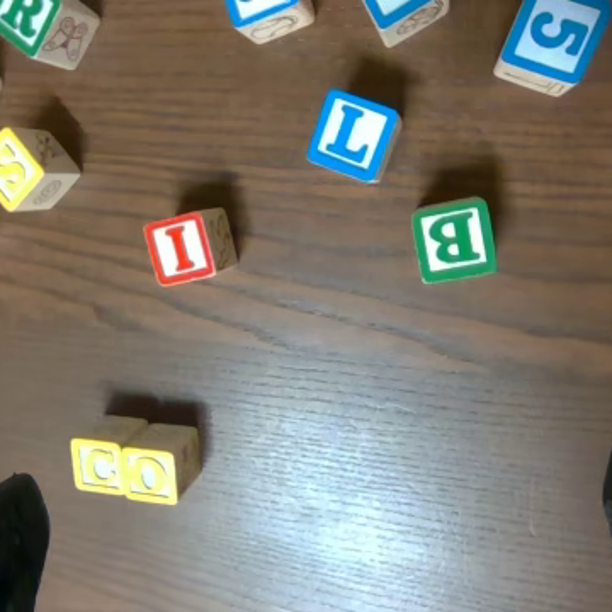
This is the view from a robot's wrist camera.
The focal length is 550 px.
If the image is turned a quarter turn clockwise, does the green-lettered cube near [453, 226] end up lower or higher than the yellow-topped cube near [26, 169]?
lower

A vertical line sweeps across the photo from right to left. Which does it reach last, the yellow-topped cube near [26, 169] or the white blue-L cube near [357, 128]?
the yellow-topped cube

If I put my fingers on the left side of the white blue-L cube near [357, 128], from the camera's view, are they between the white blue-L cube near [357, 128] and the green-lettered cube near [453, 226]?
no

